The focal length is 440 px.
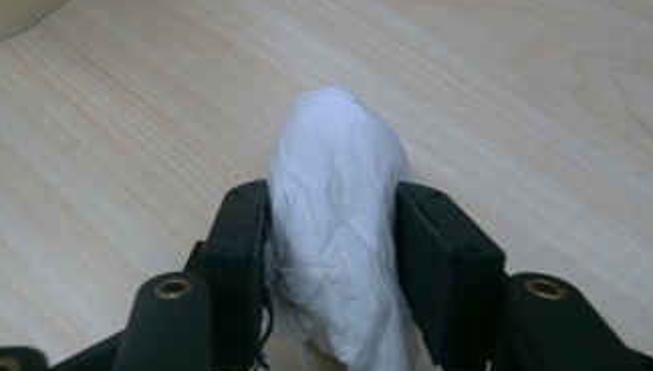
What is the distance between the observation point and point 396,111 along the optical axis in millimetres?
148

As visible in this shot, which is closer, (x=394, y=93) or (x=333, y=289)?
(x=333, y=289)

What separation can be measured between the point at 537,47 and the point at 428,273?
0.117 metres

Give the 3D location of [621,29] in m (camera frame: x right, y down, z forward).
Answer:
(0.105, -0.056, 0.164)

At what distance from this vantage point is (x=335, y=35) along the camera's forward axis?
164 mm

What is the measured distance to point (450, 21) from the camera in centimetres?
16.6

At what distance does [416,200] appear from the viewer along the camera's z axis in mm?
91

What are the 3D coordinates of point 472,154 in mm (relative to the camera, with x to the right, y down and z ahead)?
(46, -10, 142)

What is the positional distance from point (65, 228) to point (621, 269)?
0.532 ft

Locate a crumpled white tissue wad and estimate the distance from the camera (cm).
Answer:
[341, 238], 8.9 cm

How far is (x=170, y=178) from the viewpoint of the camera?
0.451 feet

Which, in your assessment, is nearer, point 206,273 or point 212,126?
point 206,273

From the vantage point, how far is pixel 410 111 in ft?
0.487

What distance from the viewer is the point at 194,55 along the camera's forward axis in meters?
0.159

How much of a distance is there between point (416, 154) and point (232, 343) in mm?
89

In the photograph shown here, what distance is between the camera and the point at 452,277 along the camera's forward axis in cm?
7.2

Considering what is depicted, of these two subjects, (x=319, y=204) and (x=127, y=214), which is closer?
(x=319, y=204)

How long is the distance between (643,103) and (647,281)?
0.198ft
